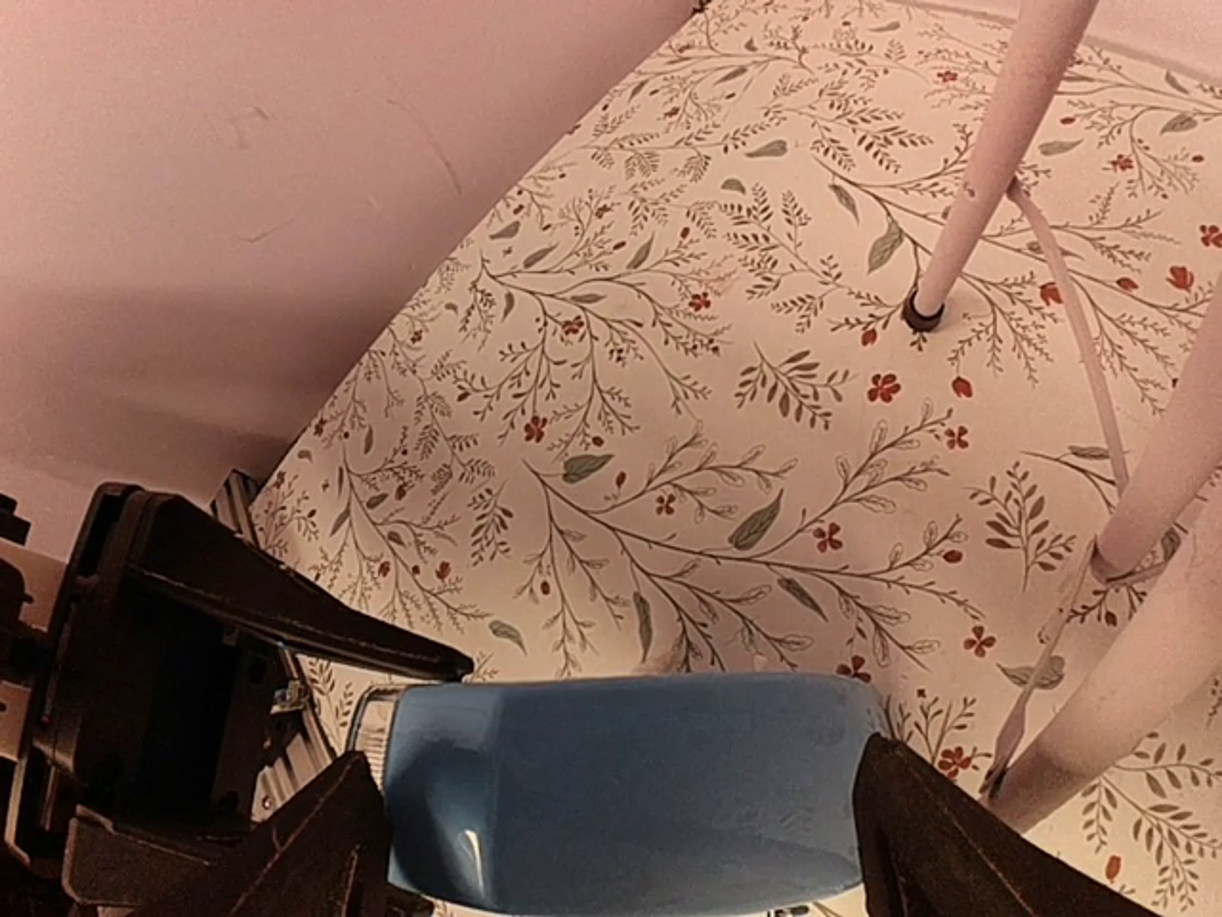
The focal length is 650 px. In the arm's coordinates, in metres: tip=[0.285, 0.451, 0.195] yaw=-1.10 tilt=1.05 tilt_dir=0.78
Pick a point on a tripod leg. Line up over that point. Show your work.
Tripod leg: pixel (1051, 27)
Going straight down, the gripper lands at: (636, 787)
Gap right in the picture ≈ 0.106 m
Gap up in the picture ≈ 0.102 m
Picture right, in the arm's axes = (cos(yaw), sin(yaw)) = (cos(-1.10), sin(-1.10)) = (0.454, -0.891)
Picture up, in the arm's axes = (-sin(yaw), cos(yaw)) = (0.891, 0.454)
Move = gap right · picture right + gap up · picture up = 0.106 · (0.454, -0.891) + 0.102 · (0.891, 0.454) = (0.139, -0.048) m
Goal = tip + move = (0.285, 0.451) + (0.139, -0.048) = (0.424, 0.403) m
Length of the move = √(0.139² + (-0.048)²) = 0.147 m
Lined up before moving (within 0.02 m)? 0.147 ≥ 0.02, so no
